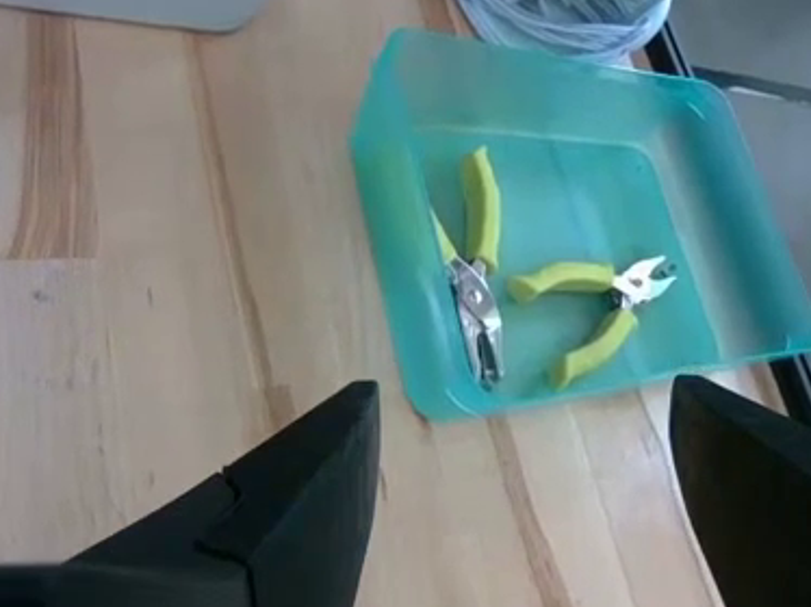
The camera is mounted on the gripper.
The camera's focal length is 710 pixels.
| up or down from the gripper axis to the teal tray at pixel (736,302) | down |
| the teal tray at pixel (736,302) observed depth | 47 cm |
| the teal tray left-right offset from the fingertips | right by 16 cm |
